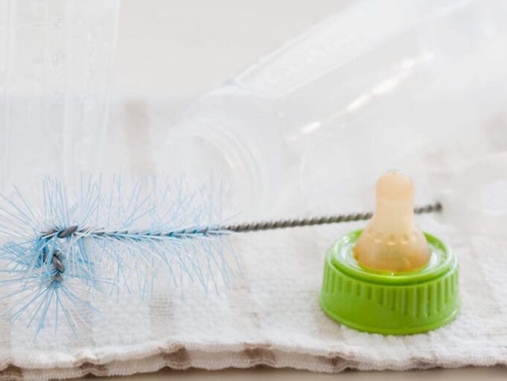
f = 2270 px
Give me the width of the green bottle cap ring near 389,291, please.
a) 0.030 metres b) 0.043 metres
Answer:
b)
